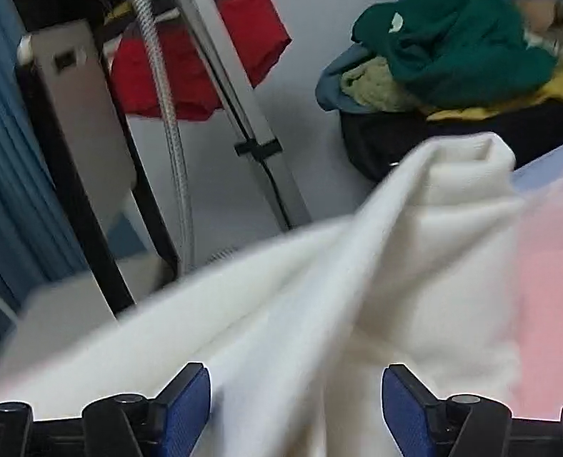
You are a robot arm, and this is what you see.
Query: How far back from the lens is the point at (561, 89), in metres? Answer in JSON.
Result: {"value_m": 1.003}
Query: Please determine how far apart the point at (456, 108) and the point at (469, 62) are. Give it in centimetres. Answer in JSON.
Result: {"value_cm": 11.8}
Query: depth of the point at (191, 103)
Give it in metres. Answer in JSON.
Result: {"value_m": 1.246}
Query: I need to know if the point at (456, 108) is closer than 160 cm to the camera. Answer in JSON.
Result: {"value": true}
